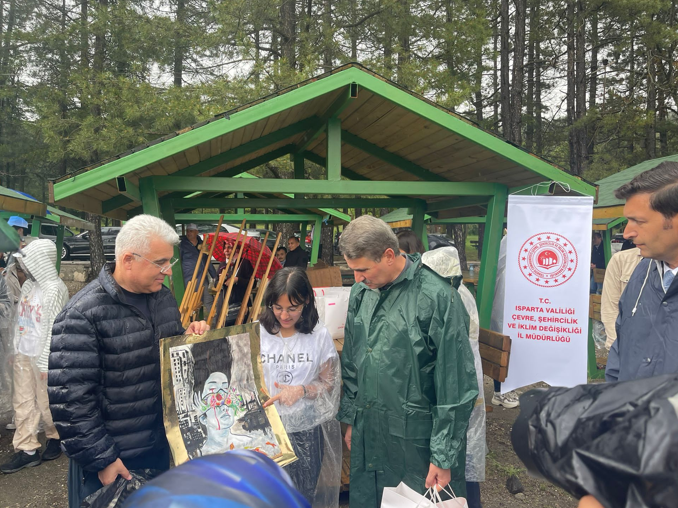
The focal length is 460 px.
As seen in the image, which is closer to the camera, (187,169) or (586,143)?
(187,169)

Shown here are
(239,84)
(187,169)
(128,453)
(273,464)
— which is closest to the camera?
(273,464)

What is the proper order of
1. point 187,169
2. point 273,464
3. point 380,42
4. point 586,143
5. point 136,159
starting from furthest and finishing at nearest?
1. point 586,143
2. point 380,42
3. point 187,169
4. point 136,159
5. point 273,464

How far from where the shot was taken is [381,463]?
2.31 metres

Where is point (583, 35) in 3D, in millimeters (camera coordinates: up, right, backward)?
(7027, 7855, -14846)

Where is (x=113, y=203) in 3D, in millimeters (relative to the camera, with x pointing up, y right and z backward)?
(487, -2179, -4421)

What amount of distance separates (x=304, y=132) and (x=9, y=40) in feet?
41.5

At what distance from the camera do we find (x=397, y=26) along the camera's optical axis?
10.3 m

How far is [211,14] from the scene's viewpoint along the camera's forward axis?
960cm

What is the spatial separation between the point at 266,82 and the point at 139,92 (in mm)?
2728

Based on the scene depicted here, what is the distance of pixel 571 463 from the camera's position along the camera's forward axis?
0.69m

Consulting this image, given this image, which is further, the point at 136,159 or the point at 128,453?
the point at 136,159

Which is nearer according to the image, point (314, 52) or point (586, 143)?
point (314, 52)

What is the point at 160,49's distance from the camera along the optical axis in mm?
10266

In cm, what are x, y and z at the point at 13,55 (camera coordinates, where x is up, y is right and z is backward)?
(592, -968, -1357)

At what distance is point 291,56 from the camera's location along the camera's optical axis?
1075 centimetres

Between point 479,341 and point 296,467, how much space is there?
2.22 m

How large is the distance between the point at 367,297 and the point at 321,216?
7.56 metres

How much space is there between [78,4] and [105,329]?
14.6 metres

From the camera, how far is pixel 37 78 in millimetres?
13142

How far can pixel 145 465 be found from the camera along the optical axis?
2.05m

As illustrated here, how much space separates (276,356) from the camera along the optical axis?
8.50 feet

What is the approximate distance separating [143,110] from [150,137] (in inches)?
43.5
